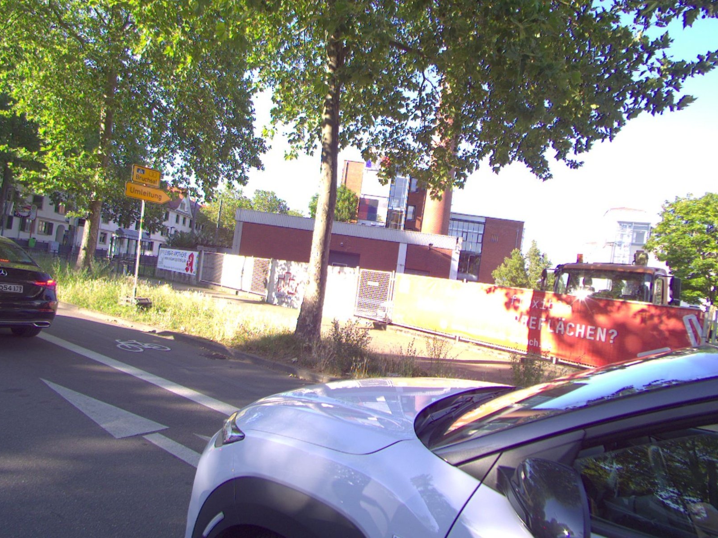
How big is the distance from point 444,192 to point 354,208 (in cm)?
4385

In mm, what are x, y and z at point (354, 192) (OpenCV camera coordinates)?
(-678, -10534, 63436)

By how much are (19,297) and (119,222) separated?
191 feet

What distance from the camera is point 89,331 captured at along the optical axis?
7.84 m

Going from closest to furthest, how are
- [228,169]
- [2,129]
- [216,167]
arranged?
[216,167] → [228,169] → [2,129]

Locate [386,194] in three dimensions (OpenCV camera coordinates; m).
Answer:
(3.37, -8.75, 54.67)

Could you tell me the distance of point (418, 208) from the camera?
63.4m

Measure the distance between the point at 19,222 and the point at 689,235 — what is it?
213 feet

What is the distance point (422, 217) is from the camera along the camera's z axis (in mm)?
56131

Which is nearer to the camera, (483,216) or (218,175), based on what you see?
(218,175)

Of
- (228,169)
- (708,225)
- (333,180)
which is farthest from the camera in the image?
(708,225)

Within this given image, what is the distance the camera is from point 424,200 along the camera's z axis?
185ft

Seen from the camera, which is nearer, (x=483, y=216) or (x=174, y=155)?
(x=174, y=155)

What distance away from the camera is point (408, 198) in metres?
63.4

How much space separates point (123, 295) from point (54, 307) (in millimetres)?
6205

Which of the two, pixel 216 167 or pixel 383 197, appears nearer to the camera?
pixel 216 167

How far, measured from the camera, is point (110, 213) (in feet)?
215

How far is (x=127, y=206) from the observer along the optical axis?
2037 inches

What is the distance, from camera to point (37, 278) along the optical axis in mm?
5862

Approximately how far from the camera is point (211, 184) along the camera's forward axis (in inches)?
739

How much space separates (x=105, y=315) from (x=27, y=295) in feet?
14.2

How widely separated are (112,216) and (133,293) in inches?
2019

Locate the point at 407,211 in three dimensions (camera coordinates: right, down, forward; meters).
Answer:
(6.84, -7.86, 63.47)
